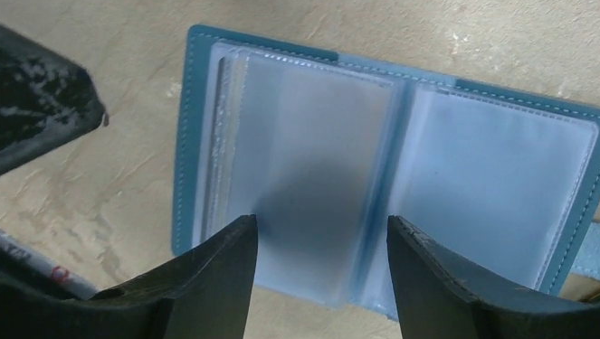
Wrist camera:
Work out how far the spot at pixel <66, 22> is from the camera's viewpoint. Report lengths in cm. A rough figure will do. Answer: ~16 cm
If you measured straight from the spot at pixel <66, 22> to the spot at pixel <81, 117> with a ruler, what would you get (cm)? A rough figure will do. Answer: ~11 cm
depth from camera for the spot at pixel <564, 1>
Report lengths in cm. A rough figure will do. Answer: ~12 cm
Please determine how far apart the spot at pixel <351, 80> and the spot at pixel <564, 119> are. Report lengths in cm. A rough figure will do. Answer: ~7 cm
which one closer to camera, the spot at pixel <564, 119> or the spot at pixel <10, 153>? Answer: the spot at pixel <10, 153>
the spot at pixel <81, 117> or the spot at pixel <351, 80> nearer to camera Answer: the spot at pixel <81, 117>
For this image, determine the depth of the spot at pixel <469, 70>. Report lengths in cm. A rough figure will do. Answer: ~13 cm
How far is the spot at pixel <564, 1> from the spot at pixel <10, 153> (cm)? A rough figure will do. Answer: ~16 cm
